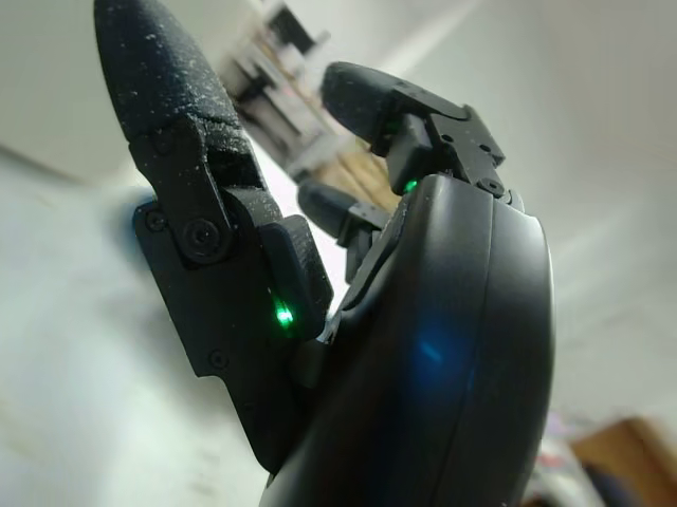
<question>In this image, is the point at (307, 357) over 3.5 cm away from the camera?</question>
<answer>Yes.</answer>
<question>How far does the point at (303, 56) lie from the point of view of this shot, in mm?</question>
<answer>3424</answer>
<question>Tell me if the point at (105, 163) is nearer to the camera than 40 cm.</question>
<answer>Yes.</answer>
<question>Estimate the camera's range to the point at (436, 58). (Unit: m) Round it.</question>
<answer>3.31</answer>
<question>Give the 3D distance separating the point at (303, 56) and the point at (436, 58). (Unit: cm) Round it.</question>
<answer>141</answer>
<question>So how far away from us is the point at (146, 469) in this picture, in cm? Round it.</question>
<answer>14</answer>
